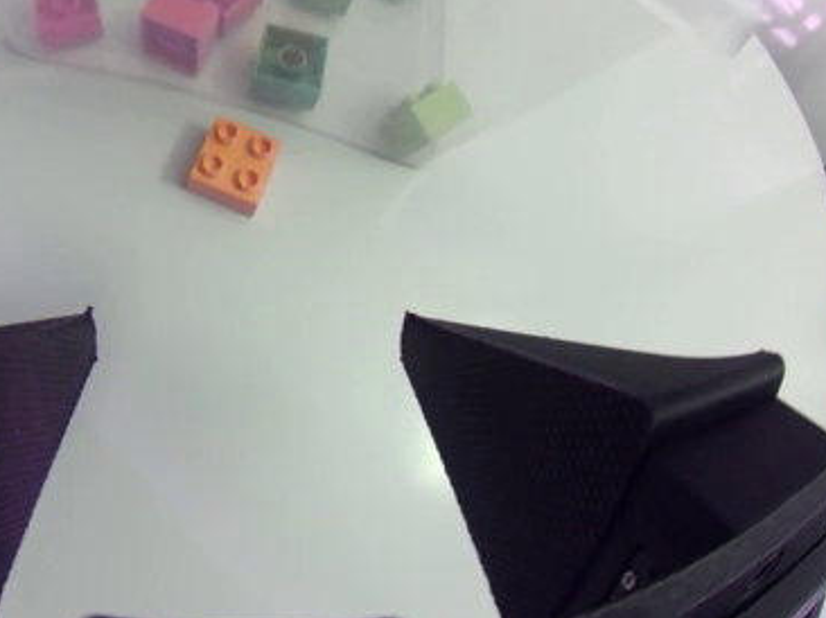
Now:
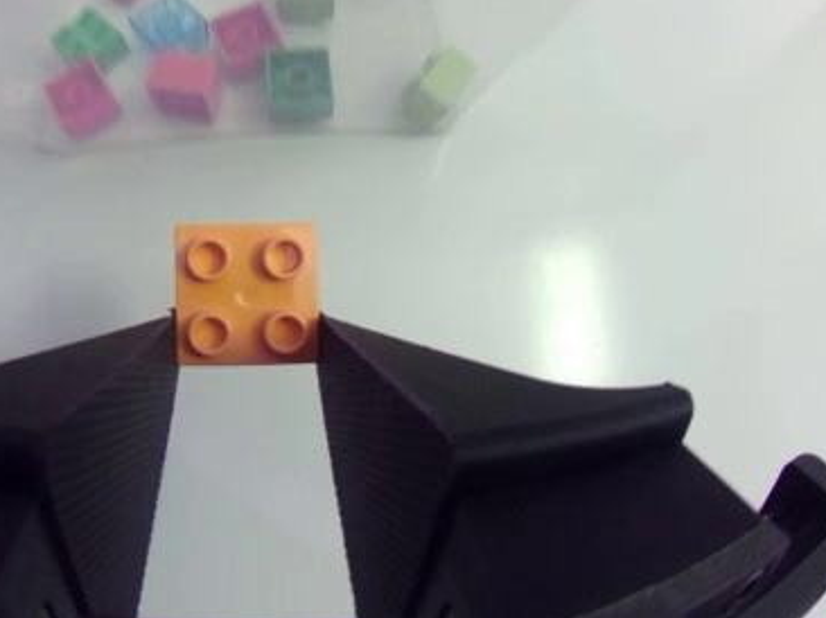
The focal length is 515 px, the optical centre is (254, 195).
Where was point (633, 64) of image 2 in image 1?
[614, 174]
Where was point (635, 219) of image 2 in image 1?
[576, 319]
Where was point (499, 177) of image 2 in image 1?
[458, 232]
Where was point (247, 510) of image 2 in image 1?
[96, 493]
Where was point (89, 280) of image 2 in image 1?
[9, 194]
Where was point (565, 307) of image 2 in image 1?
hidden
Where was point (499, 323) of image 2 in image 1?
hidden
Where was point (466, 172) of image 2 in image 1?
[426, 216]
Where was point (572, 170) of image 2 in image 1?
[529, 251]
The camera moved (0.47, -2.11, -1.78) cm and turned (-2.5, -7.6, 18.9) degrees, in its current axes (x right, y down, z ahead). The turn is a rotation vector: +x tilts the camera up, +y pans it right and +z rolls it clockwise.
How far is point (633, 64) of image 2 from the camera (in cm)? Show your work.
In image 1: (614, 174)
Lens distortion: too large to triangulate
Estimated depth ≈ 26.1 cm
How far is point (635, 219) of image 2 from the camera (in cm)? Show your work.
In image 1: (576, 319)
Lens distortion: too large to triangulate
Estimated depth ≈ 23.0 cm
